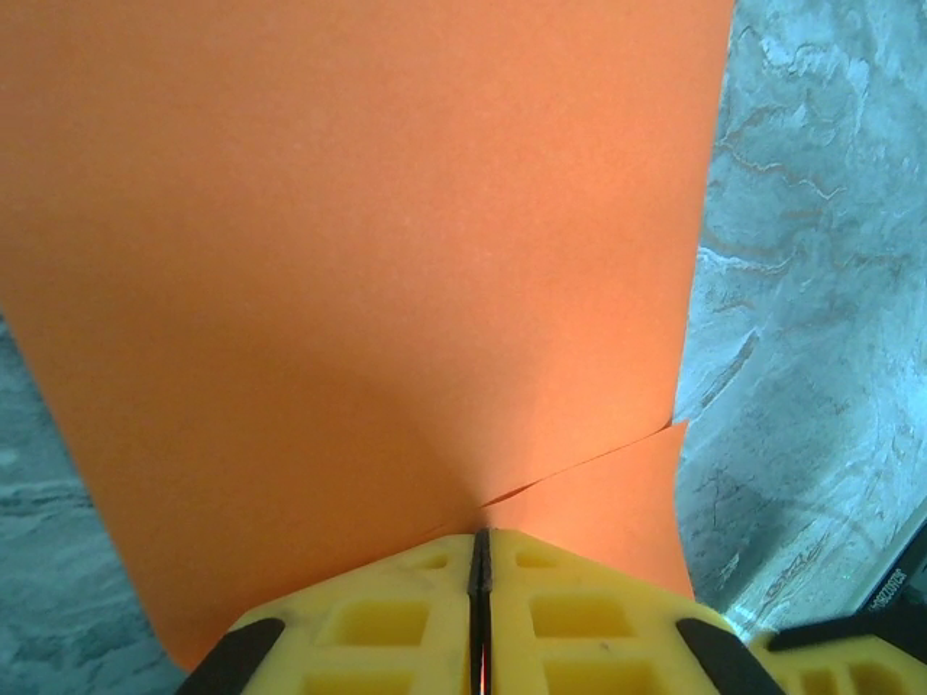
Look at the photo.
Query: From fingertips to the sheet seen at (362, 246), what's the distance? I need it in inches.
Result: 2.2 inches
